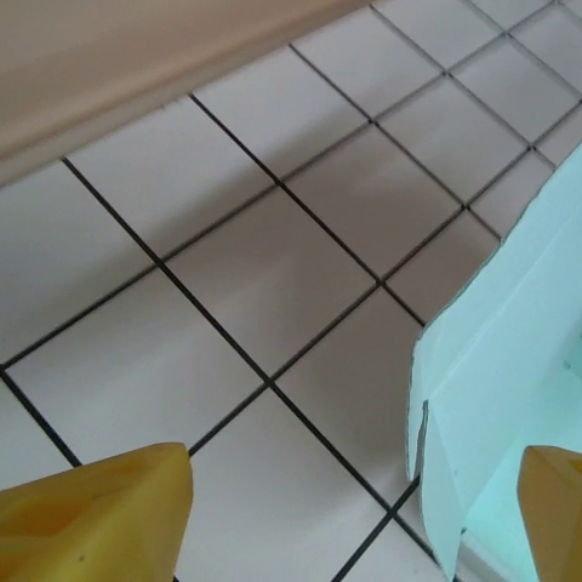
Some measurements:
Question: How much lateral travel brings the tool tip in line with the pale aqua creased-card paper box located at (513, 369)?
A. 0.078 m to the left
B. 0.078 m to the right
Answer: B

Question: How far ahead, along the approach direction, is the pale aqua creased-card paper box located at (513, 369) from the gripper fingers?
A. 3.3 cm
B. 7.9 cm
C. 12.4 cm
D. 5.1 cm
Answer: C

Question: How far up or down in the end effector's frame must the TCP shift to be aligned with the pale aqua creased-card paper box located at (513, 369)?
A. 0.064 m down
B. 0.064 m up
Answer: A

